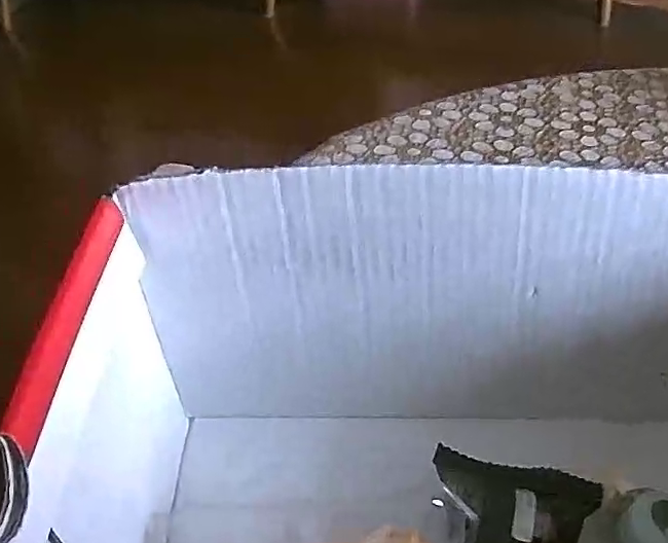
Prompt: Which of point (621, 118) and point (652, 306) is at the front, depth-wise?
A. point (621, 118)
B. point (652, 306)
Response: B.

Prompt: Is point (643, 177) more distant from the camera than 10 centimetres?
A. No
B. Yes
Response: B.

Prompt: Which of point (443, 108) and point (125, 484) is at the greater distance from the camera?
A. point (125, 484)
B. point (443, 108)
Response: B.

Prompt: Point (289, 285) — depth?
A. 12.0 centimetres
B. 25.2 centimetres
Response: B.

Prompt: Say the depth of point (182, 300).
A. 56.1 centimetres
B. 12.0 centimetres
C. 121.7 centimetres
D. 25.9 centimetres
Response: D.

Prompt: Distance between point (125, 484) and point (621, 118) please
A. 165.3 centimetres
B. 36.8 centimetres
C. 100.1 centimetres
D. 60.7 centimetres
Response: B.

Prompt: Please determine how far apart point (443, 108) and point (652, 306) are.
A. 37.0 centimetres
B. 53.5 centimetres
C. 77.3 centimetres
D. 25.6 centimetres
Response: D.

